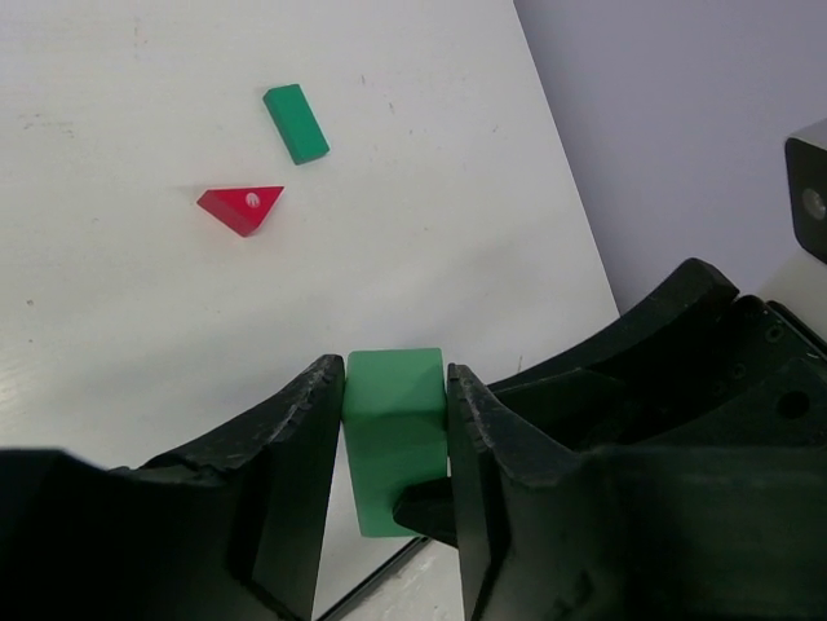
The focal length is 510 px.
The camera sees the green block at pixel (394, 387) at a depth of 14.8cm.
